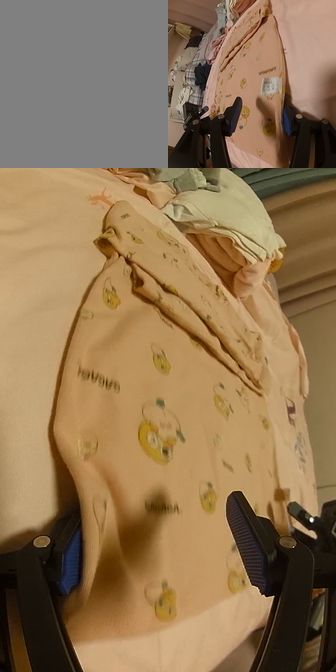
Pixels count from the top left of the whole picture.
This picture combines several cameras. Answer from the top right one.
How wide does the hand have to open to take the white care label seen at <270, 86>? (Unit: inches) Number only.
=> 1.0
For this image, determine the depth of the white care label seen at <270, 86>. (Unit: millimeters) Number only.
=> 125
